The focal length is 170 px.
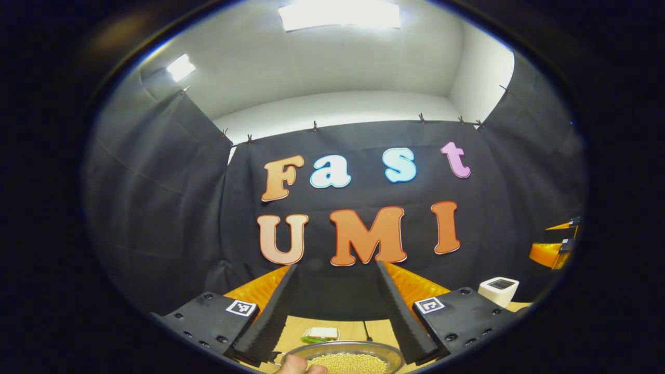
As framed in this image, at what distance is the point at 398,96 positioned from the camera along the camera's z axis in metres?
1.940

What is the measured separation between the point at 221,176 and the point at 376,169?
111.9 centimetres

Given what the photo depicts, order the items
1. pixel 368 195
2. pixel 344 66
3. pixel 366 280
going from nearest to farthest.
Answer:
pixel 366 280 < pixel 368 195 < pixel 344 66

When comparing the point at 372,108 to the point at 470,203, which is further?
the point at 372,108

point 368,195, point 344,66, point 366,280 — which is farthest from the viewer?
point 344,66

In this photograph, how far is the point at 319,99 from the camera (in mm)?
2042

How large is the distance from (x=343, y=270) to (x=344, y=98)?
2.280 meters

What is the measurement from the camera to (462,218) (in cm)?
63.3

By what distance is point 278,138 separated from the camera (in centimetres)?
112.4

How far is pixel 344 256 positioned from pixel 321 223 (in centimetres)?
20.9

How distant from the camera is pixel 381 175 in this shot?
83.4 cm

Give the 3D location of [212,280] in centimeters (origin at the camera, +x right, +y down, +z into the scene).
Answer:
(-71.5, 61.4, 64.0)

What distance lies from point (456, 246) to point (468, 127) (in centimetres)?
98.2

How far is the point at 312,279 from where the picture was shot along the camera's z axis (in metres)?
0.677

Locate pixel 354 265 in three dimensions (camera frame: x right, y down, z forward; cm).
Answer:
(9.2, 38.7, 66.9)

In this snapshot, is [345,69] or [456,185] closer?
[456,185]

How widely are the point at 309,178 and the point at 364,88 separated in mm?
2116

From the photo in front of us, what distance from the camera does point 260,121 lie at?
78.96 inches

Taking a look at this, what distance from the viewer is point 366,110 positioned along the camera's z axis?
1.885 m

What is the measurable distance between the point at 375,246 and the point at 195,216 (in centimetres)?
103.8

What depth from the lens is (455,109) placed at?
1.765m

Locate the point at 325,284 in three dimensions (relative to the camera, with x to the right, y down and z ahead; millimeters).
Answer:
(-37, 507, 658)

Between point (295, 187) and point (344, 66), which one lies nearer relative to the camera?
point (295, 187)
